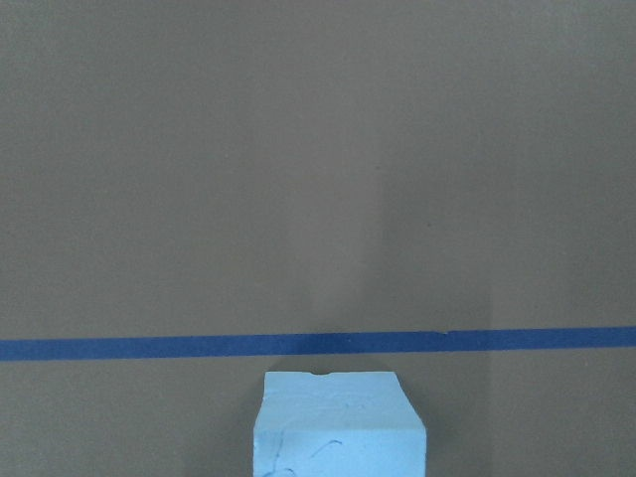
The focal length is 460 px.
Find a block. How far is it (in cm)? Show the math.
Location: (336, 424)
Edges: (255, 424), (421, 424)
Apparent span = 421 − 255 = 166 px
Real span ≈ 5.9 cm
Depth = focal length × real span / apparent span = 460 × 5.9 / 166 = 16.3 cm
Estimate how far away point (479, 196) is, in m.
0.21
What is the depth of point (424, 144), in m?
0.21
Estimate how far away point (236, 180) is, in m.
0.21
